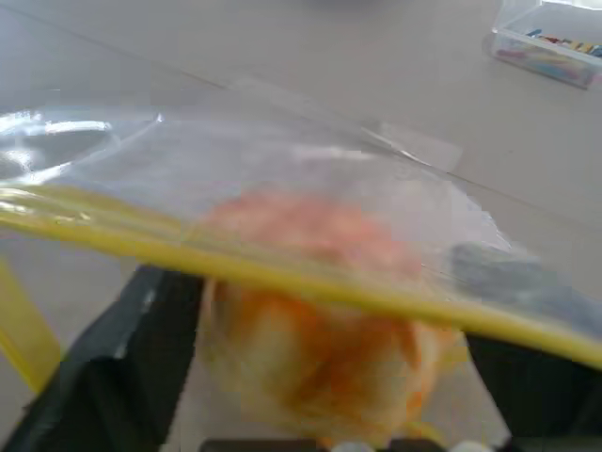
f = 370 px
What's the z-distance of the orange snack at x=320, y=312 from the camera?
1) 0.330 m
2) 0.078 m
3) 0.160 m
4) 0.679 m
2

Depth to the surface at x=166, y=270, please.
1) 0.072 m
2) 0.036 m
1

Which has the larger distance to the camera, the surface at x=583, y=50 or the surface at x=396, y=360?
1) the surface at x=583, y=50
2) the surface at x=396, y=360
1

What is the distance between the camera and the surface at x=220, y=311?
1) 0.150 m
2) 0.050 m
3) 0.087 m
3

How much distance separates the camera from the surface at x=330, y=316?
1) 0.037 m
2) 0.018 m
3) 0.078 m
3

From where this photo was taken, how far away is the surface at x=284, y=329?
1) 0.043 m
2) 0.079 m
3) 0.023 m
2

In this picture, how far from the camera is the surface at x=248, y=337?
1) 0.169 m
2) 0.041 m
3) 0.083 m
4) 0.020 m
3

